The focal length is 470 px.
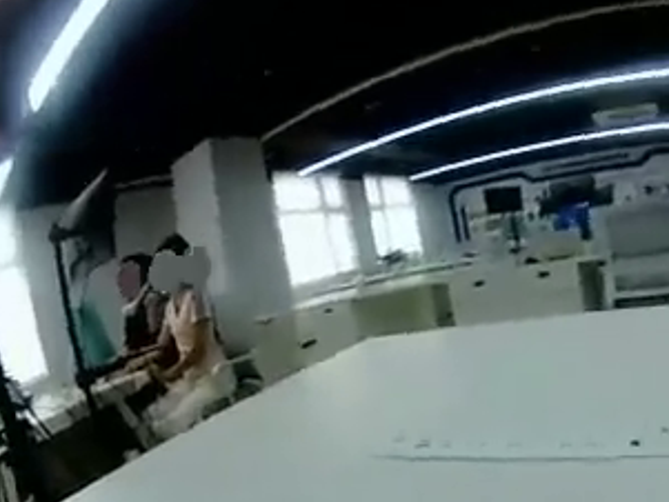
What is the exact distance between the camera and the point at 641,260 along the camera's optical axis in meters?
1.981

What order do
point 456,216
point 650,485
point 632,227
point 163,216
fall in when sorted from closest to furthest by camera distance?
1. point 650,485
2. point 632,227
3. point 163,216
4. point 456,216

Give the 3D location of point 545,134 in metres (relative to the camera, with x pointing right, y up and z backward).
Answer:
(2.403, 1.528, -5.151)

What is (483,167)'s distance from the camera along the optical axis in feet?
18.380

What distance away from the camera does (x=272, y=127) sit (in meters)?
4.721

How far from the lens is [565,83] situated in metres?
4.176

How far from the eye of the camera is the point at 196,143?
4710 millimetres

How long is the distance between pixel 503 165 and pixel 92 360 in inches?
196.95

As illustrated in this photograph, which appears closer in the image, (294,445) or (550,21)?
(294,445)

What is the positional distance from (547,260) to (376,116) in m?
3.261

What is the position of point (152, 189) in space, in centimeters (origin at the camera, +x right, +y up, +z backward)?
(-212.8, 79.9, -510.5)

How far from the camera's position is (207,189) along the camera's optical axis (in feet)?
14.273

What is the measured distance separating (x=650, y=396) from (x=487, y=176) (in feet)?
18.272

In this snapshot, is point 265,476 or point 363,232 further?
point 363,232

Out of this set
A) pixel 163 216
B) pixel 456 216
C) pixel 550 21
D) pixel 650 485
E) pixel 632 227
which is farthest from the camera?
pixel 456 216

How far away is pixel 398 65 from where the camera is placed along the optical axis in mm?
3943

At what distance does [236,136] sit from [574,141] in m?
3.760

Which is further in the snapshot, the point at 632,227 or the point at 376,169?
the point at 376,169

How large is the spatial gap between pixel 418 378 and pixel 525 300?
1.965 m

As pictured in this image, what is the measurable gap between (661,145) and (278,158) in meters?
4.584

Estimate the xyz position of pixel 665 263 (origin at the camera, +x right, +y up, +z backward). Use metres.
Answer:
(1.614, 0.021, -1.904)

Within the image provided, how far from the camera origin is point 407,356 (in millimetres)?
842

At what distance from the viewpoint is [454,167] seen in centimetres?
567.6
